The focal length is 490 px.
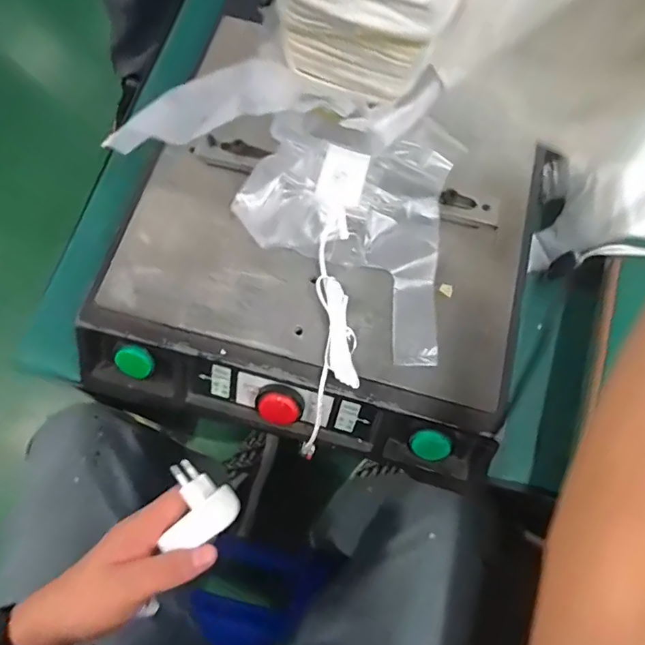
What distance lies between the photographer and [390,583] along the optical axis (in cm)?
56.3

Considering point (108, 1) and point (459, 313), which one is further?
point (108, 1)

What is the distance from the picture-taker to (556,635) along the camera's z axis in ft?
0.730

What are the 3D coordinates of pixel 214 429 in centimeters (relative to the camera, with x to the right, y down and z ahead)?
(-22.7, 22.5, 103.2)

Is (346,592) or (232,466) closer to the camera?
(346,592)

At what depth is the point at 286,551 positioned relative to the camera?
990mm

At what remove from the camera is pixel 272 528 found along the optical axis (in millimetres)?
1000

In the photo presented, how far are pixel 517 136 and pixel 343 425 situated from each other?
342 millimetres

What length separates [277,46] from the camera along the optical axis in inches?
11.74

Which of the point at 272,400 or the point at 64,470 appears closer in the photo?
the point at 272,400

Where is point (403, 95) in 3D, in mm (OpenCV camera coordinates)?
(50, -139, 299)

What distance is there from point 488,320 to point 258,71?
0.274 meters

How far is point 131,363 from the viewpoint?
0.453 m

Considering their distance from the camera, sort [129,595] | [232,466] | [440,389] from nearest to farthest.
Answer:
[129,595], [440,389], [232,466]

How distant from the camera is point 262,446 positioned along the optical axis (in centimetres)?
102.5

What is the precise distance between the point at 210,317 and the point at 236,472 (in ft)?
2.156

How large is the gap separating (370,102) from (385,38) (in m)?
0.043

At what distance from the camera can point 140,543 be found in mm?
374

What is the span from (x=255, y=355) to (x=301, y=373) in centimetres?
4.3

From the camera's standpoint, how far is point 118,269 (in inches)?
17.15

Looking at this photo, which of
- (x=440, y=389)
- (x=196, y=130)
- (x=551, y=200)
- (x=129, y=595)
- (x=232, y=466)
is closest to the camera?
(x=196, y=130)

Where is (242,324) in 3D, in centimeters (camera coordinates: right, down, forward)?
(-7.0, 0.2, 42.7)

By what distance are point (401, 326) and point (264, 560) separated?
71.3 centimetres
